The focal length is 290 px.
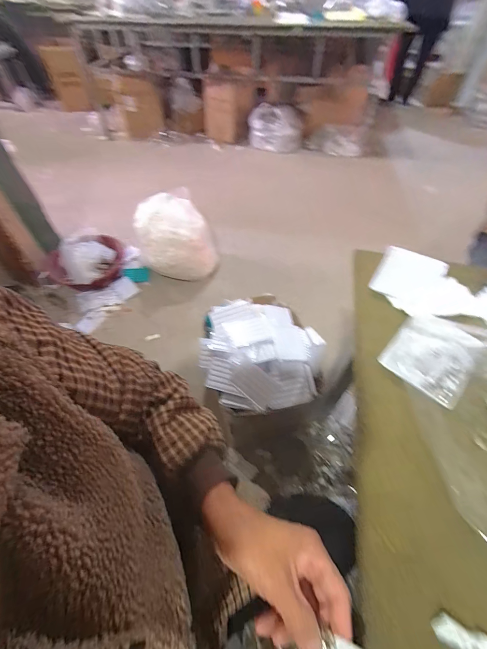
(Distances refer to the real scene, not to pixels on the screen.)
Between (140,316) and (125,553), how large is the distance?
1298 millimetres

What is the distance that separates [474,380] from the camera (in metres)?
0.368

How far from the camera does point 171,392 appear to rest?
1.197ft

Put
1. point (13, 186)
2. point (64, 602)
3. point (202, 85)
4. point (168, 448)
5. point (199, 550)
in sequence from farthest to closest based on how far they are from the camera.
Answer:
point (202, 85)
point (13, 186)
point (199, 550)
point (168, 448)
point (64, 602)

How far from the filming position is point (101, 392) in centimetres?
26.4

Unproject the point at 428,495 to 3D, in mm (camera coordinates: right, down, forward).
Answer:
(193, 179, 306)

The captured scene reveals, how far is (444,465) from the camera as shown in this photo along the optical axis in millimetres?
321

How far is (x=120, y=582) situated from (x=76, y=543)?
0.044m

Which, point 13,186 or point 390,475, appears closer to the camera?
point 390,475

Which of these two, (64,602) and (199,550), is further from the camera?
(199,550)

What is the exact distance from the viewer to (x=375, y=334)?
422mm

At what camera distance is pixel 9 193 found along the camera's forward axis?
1271 millimetres

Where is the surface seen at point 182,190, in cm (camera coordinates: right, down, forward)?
(-31.6, -69.9, 153.1)

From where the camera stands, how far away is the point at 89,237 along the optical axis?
5.082 ft

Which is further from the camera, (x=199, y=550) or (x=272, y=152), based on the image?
(x=272, y=152)

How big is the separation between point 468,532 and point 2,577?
0.376 m

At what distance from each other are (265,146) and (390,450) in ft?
8.860

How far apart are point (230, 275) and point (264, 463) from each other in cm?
83.9

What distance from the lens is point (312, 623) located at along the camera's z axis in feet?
0.767

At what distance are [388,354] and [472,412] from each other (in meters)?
0.112

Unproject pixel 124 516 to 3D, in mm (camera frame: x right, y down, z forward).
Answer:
(-85, 138, 210)

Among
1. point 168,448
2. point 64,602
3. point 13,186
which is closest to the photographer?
point 64,602

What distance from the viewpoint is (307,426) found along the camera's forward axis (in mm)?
926
